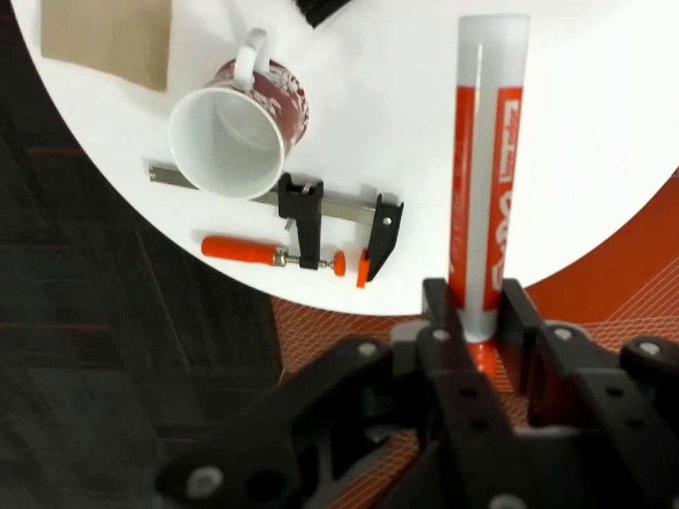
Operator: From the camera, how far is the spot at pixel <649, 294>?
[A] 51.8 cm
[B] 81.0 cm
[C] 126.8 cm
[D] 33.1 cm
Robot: B
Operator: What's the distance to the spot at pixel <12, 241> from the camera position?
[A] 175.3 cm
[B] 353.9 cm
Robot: A
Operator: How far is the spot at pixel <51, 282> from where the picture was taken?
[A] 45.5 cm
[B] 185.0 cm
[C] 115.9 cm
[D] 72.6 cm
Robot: B
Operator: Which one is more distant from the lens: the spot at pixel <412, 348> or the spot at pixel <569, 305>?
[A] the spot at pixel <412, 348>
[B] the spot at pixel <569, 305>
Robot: B
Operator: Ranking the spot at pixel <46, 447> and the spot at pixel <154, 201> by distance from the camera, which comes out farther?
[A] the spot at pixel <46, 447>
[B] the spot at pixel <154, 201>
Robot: A
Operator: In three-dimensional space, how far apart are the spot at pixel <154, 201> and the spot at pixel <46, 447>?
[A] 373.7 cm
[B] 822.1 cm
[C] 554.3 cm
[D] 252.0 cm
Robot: D
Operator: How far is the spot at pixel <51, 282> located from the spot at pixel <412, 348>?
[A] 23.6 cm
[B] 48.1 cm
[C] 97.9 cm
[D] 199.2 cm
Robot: D
